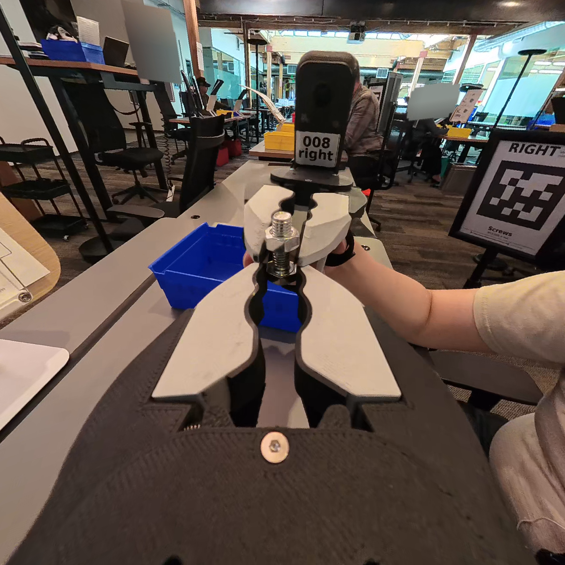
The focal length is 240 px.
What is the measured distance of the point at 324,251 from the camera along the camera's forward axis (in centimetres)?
13.0

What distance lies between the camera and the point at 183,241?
49.7 centimetres

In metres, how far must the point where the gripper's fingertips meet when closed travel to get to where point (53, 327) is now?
0.509

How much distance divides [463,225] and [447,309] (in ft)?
1.887

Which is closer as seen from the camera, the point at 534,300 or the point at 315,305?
the point at 315,305

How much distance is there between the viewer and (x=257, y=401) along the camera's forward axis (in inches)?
13.29

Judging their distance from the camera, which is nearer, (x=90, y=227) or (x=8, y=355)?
(x=8, y=355)

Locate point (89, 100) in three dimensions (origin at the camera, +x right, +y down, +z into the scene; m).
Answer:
(-1.805, -1.703, 2.221)

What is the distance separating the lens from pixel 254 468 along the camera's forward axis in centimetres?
4.7

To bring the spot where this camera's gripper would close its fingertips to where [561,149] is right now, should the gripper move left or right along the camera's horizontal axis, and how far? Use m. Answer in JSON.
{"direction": "right", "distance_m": 0.645}

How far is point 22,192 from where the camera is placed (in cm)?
180.6

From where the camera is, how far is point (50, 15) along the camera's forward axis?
14.729 ft

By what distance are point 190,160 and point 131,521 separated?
1206 mm

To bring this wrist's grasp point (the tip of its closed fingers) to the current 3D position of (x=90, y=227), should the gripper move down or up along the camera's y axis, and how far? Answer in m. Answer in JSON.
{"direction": "up", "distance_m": 0.516}

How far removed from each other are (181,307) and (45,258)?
207 mm

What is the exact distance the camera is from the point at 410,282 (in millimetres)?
369

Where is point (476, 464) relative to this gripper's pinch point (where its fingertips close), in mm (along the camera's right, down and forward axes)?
(42, 48, -93)

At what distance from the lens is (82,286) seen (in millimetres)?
523

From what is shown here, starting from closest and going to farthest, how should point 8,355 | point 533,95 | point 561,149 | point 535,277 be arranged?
1. point 535,277
2. point 8,355
3. point 561,149
4. point 533,95

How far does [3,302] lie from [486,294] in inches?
24.40

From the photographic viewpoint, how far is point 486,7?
4.179 meters

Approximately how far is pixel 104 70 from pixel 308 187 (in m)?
2.491

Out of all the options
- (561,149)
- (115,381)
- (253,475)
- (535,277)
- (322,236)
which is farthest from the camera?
(561,149)

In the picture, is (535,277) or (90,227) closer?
(535,277)

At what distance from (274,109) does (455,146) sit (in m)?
4.000

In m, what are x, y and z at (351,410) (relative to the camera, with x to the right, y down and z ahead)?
(0.018, 0.034, 0.063)

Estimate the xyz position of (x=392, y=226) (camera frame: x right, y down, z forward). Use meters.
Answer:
(1.210, -0.619, 2.617)
